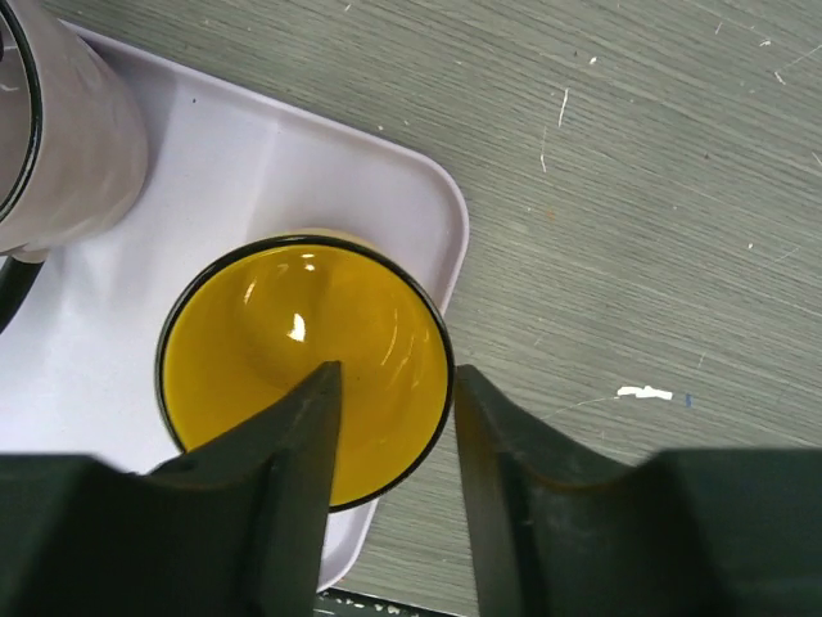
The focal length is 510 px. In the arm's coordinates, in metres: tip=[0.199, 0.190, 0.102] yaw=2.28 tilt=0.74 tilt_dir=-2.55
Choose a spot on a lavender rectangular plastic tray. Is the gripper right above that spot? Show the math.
Lavender rectangular plastic tray: pixel (321, 167)
Spot straight below the gripper: (389, 355)
Error right in the image: about -0.025 m
Error up in the image: about 0.073 m
Image right, in the arm's axes = (cos(yaw), sin(yaw)) = (cos(2.28), sin(2.28)) = (-0.651, 0.759)
Image up, in the arm's axes = (-sin(yaw), cos(yaw)) = (-0.759, -0.651)
Move = error right * image right + error up * image up = -0.025 * (-0.651, 0.759) + 0.073 * (-0.759, -0.651) = (-0.039, -0.066) m
Target = tip + move = (0.199, 0.190) + (-0.039, -0.066) = (0.160, 0.124) m
Length of the move = sqrt((-0.039)^2 + (-0.066)^2) = 0.077 m
Lined up (within 0.02 m)? 0.077 >= 0.02, so no
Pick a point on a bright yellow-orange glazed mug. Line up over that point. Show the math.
Bright yellow-orange glazed mug: pixel (296, 347)
Spot straight below the gripper: (389, 355)
Error right in the image: about -0.033 m
Error up in the image: about 0.002 m
Image right, in the arm's axes = (cos(yaw), sin(yaw)) = (cos(2.28), sin(2.28)) = (-0.651, 0.759)
Image up, in the arm's axes = (-sin(yaw), cos(yaw)) = (-0.759, -0.651)
Move = error right * image right + error up * image up = -0.033 * (-0.651, 0.759) + 0.002 * (-0.759, -0.651) = (0.020, -0.026) m
Target = tip + move = (0.199, 0.190) + (0.020, -0.026) = (0.219, 0.164) m
Length of the move = sqrt(0.020^2 + (-0.026)^2) = 0.033 m
Already lined up (within 0.02 m)? 0.033 >= 0.02, so no
